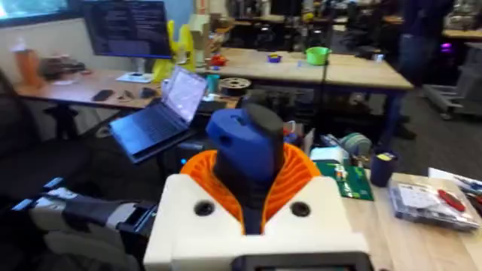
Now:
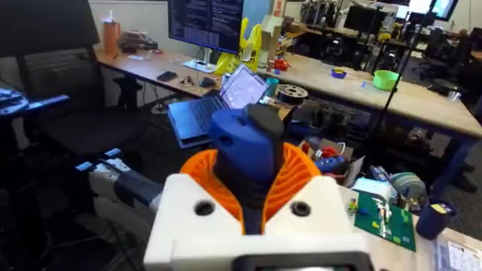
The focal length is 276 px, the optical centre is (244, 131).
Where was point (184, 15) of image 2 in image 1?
[106, 28]
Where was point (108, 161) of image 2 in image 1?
[49, 193]
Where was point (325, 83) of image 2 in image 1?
[264, 69]
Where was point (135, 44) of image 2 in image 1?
[59, 69]
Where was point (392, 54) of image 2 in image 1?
[317, 31]
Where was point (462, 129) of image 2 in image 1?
[391, 85]
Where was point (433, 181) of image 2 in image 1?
[379, 137]
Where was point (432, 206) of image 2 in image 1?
[378, 156]
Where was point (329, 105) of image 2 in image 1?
[274, 89]
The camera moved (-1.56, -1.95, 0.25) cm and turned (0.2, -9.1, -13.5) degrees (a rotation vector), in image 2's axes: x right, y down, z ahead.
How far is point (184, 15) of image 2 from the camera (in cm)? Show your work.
Match in image 1: (106, 28)
Lens distortion: small
With the camera's turn undone = (106, 28) rotated by (-0.2, 9.1, 13.5) degrees = (182, 12)
Shift in y = 12 - 15 = -3 px, too small to triangulate
Estimated depth: about 194.1 cm
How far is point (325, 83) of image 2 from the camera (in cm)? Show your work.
Match in image 1: (264, 69)
Lens distortion: small
With the camera's turn undone = (264, 69) rotated by (-0.2, 9.1, 13.5) degrees = (323, 80)
Shift in y = 80 - 83 = -3 px, too small to triangulate
Estimated depth: about 230.3 cm
